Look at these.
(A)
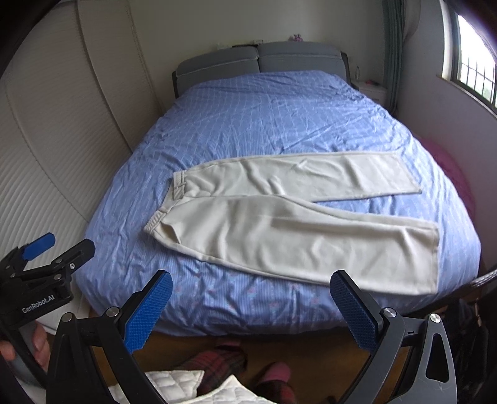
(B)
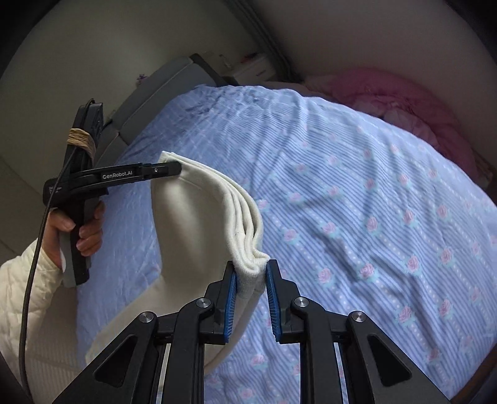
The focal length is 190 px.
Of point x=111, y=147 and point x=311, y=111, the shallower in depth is point x=311, y=111.
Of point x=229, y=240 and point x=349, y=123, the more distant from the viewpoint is point x=349, y=123.
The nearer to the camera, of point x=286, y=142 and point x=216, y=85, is point x=286, y=142.
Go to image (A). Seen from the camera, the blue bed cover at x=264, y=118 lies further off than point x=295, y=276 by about 49 cm.
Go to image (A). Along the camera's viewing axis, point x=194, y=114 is 115 cm out.
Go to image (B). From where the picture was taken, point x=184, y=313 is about 7 cm away.
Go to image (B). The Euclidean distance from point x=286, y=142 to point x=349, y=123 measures 15 cm.
